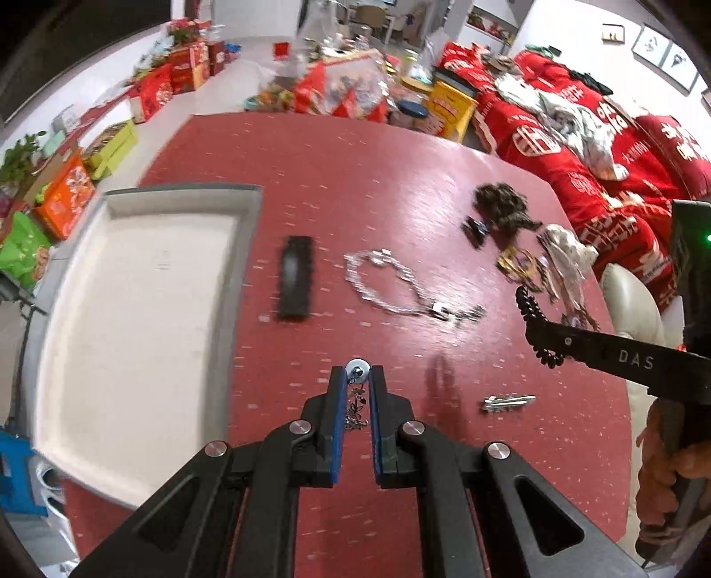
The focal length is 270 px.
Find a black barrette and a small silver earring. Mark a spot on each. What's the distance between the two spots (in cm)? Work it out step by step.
Black barrette: pixel (296, 284), depth ≈ 23.2 cm
Small silver earring: pixel (357, 370), depth ≈ 12.3 cm
Difference in the image plane ≈ 7.1 cm
Depth difference = 23.2 − 12.3 = 10.9 cm
Distance = √(difference in the image plane² + depth difference²) = √(7.1² + 10.9²) = 13.0 cm
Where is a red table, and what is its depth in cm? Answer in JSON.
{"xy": [365, 186], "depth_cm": 31.5}
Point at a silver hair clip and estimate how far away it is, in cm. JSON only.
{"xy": [507, 403], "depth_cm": 22.1}
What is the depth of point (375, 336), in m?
0.231
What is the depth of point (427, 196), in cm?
33.2
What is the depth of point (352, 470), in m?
0.180
